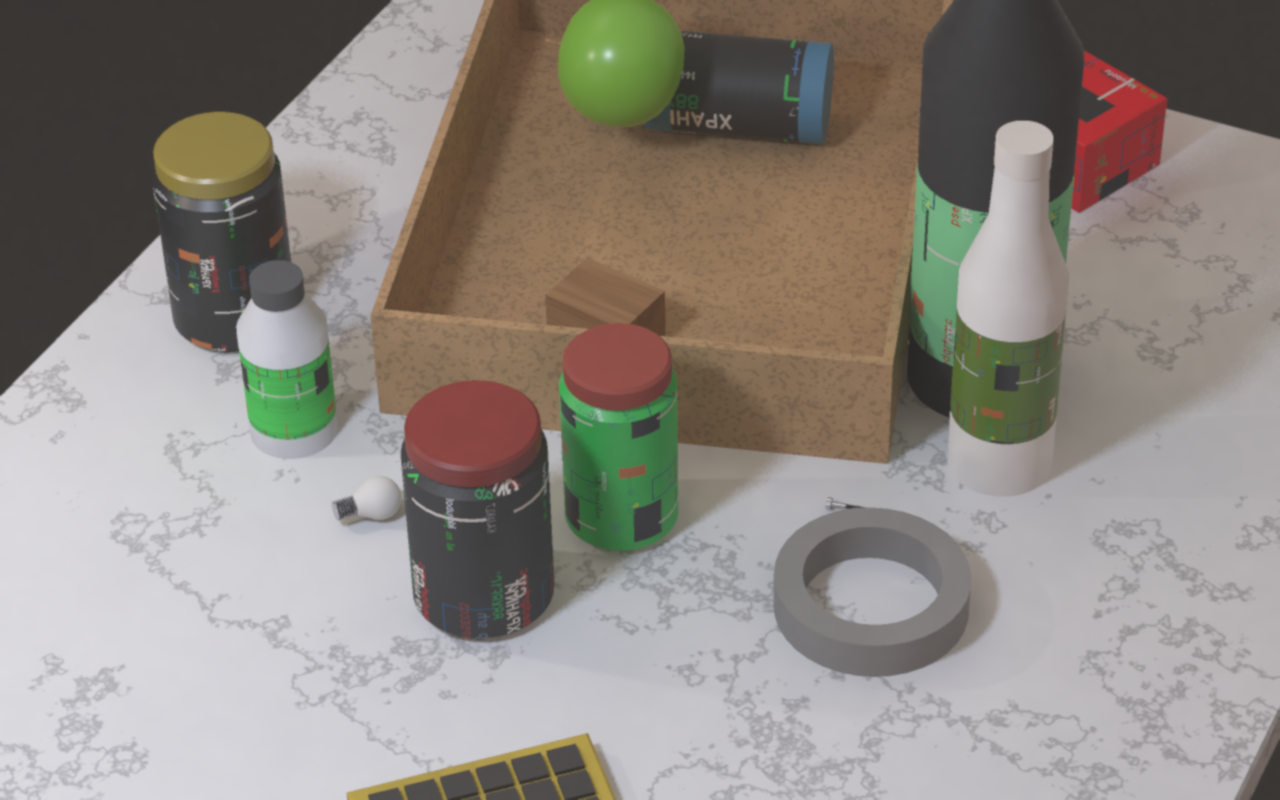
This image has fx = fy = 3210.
The estimated depth of point column 588, row 379 from the camera is 1.72 m.
The estimated depth of the bottle @ column 286, row 365 from the camera is 1.81 m.
From the viewpoint of this photo, point column 51, row 563 is 1.80 m away.
The image puts the bulb @ column 370, row 500 at a depth of 1.80 m.
From the lens, point column 1163, row 290 is about 1.96 m away.
The image puts point column 1121, row 697 at a depth of 1.70 m.
The camera is separated from point column 1081, row 250 by 1.99 m.
